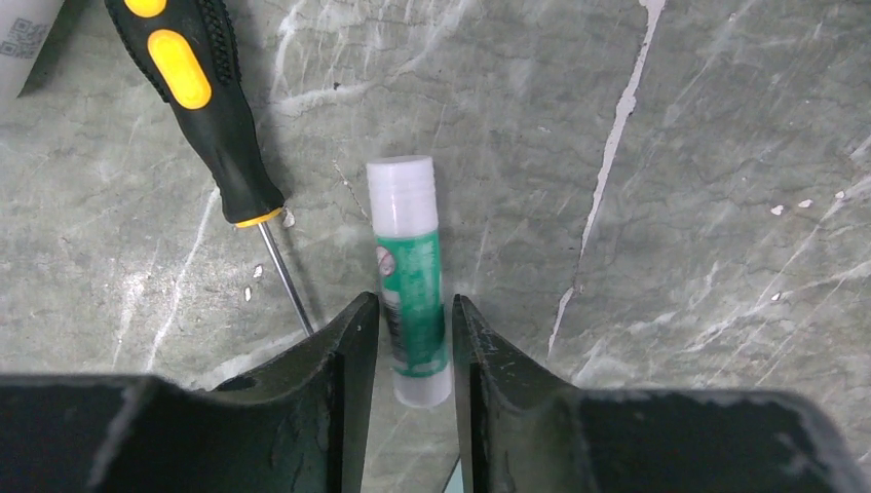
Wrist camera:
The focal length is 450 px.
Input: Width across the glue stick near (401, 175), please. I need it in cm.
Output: About 2.0cm.
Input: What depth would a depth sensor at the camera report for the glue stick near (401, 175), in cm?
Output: About 12.7cm.
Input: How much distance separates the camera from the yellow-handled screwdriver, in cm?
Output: About 10.5cm.
